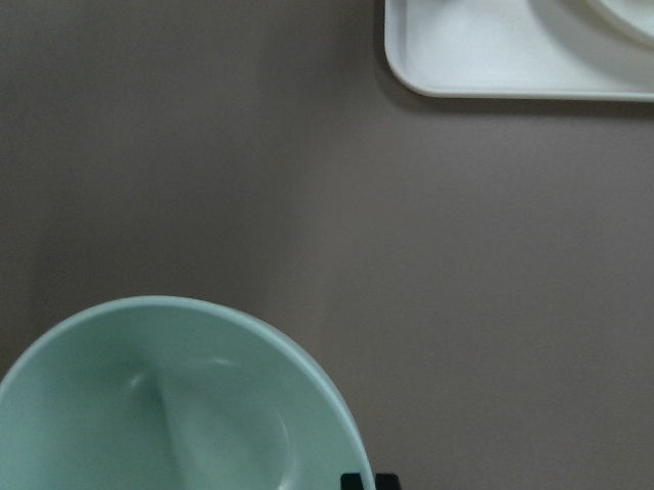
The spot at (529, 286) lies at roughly 295mm from the camera.
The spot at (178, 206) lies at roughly 305mm from the camera.
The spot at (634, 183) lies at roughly 302mm from the camera.
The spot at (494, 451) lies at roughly 282mm from the camera.
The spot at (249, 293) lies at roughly 297mm from the camera.
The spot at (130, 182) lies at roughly 308mm from the camera.
